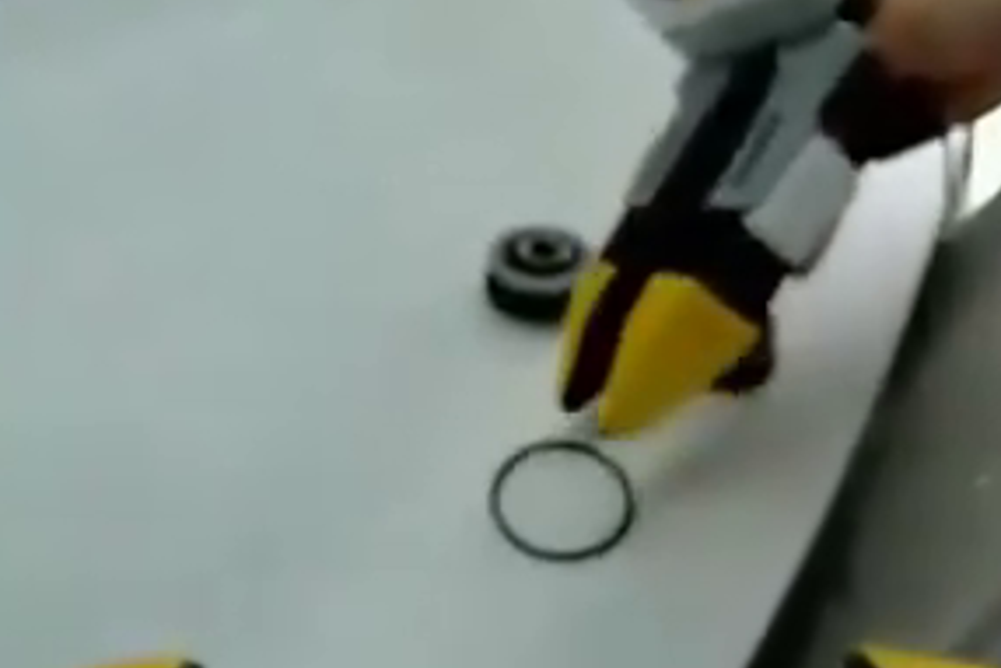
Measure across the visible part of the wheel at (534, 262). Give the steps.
Physical size: about 3.8 cm
Opposite edges: (512, 317), (548, 229)
Apparent size = sqrt((548 - 512)^2 + (317 - 229)^2) = 95 px
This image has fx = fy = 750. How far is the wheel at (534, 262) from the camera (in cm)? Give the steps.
Distance = focal length * physical size / apparent size = 750 * 3.8 / 95 = 30.0 cm
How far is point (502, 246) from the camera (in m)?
0.289
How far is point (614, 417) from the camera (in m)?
0.203
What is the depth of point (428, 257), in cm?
31.6
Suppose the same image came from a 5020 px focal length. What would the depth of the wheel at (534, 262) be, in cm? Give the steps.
Distance = focal length * physical size / apparent size = 5020 * 3.8 / 95 = 200.8 cm
